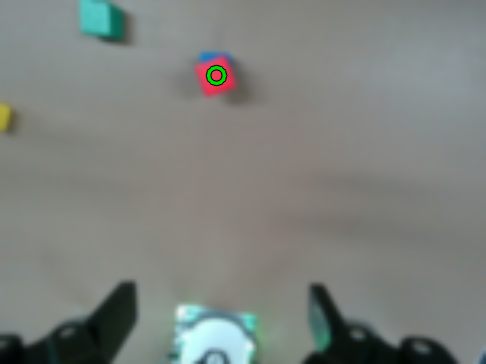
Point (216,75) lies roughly 14.7in from the fingertips.
